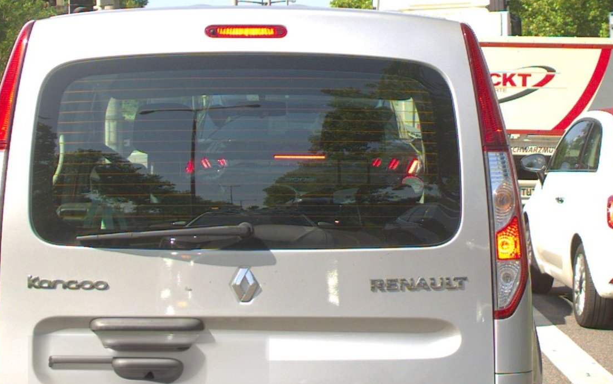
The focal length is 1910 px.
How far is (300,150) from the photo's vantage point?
536 cm

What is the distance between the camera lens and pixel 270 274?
5327 mm

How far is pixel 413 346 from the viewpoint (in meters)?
5.41

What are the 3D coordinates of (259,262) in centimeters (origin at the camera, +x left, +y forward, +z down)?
(13, 536, 20)

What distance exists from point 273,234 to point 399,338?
462mm

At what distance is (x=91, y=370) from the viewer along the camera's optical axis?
5560 millimetres

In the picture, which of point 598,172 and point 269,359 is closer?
point 269,359

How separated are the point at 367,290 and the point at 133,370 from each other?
0.73 m

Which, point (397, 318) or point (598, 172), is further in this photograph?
point (598, 172)

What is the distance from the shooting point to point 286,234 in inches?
211

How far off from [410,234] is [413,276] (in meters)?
0.12

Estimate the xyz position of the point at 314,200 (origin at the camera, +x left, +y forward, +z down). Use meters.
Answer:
(-0.02, 5.42, 0.02)

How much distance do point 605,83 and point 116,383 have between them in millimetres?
15122

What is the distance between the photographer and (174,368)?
5.41 meters

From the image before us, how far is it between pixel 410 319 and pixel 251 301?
0.47 metres

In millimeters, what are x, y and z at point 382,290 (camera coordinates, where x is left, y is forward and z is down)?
(-214, 5392, 275)

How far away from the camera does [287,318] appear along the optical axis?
211 inches

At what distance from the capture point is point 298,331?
17.5 feet

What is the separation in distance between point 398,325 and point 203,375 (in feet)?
1.84

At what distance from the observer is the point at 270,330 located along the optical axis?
5.34 metres

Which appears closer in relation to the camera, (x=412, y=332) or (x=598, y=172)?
(x=412, y=332)
